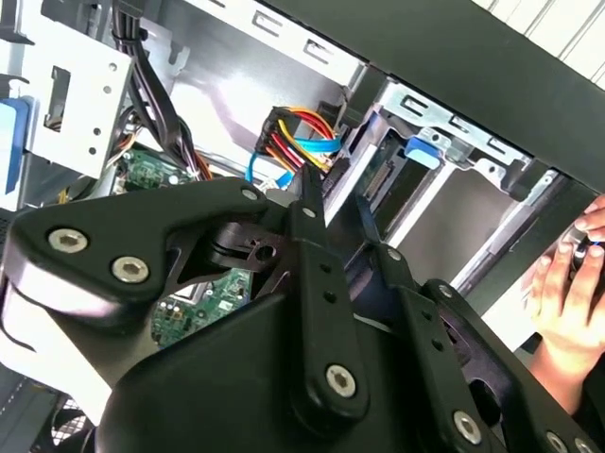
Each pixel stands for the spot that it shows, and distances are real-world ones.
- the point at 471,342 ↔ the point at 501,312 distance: 407 mm
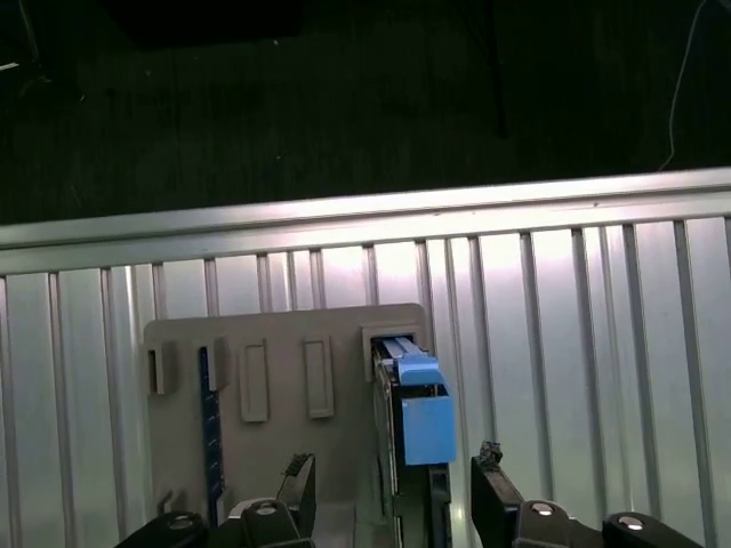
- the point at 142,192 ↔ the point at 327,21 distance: 641 mm
